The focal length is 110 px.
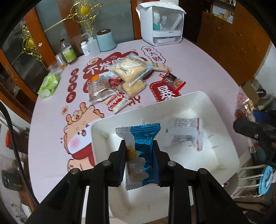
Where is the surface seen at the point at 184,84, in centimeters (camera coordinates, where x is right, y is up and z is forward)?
(18.7, 12.9, 37.5)

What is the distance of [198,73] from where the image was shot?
1.336 ft

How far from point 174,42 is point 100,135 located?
0.70 metres

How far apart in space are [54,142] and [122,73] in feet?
1.15

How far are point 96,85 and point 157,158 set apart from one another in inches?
13.19

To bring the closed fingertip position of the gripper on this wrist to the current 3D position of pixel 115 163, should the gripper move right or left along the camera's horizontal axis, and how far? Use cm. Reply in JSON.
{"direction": "left", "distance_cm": 1.7}

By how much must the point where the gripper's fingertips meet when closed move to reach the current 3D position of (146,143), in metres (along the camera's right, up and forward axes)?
(0.009, 0.008, -0.027)

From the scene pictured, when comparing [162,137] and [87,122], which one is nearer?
[162,137]

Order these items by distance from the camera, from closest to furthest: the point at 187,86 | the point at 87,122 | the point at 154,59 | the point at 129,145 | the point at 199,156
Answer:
the point at 129,145, the point at 199,156, the point at 87,122, the point at 187,86, the point at 154,59

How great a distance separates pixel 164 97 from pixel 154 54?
0.993ft

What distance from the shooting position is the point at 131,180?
100mm

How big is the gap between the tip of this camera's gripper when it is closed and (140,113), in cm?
13.1

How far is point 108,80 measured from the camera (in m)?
0.38

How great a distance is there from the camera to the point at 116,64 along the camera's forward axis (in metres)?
0.37

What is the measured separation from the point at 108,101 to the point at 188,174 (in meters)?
0.32

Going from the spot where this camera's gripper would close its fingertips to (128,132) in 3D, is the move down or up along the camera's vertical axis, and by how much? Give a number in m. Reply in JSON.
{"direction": "up", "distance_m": 0.018}

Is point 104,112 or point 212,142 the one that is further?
point 104,112

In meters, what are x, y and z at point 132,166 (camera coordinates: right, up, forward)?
(-0.004, -0.051, 0.100)

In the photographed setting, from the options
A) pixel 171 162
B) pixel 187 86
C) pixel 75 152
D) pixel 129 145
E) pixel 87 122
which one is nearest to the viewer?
pixel 171 162

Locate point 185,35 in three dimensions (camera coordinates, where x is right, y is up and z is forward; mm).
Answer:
(1417, 2390, 2184)

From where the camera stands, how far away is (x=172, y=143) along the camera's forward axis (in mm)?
265

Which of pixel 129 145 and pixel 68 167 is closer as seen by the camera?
pixel 129 145

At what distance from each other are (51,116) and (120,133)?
0.43 meters

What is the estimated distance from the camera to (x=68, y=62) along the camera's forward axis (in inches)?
19.98

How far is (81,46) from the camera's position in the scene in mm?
539

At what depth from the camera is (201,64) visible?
44.1 cm

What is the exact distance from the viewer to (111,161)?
3.09 inches
